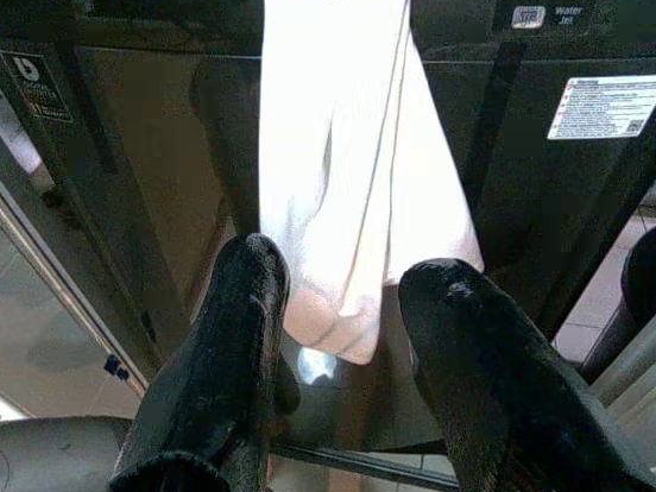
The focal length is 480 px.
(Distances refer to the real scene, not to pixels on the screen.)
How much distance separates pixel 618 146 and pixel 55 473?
457 millimetres

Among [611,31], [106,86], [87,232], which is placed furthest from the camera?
[87,232]

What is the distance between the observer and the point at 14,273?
51.8 centimetres

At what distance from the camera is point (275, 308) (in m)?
0.087

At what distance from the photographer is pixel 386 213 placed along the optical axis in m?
0.369

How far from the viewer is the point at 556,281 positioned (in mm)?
453

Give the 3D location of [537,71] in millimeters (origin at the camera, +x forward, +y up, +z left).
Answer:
(310, 113, -136)

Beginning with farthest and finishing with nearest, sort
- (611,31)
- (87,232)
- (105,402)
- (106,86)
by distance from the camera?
(105,402), (87,232), (106,86), (611,31)

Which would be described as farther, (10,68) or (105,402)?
(105,402)

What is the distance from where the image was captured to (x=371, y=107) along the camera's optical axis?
1.029ft

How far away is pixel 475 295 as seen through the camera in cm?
8.1

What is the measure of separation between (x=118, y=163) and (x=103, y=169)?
2.4 cm

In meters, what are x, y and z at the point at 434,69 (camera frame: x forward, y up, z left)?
(0.313, 0.117, -0.069)

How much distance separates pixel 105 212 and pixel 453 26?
1.308ft

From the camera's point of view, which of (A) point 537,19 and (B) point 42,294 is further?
(B) point 42,294

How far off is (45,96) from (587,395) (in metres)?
0.475

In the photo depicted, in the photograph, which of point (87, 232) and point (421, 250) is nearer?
point (421, 250)

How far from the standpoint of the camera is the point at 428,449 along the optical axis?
80.7 cm

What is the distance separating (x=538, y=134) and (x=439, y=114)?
0.240 feet

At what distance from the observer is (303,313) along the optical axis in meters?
0.458

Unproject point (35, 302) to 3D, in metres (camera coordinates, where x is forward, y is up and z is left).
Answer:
(0.550, -0.067, 0.350)

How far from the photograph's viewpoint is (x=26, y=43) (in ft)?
1.225

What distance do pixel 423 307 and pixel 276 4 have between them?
0.261 metres
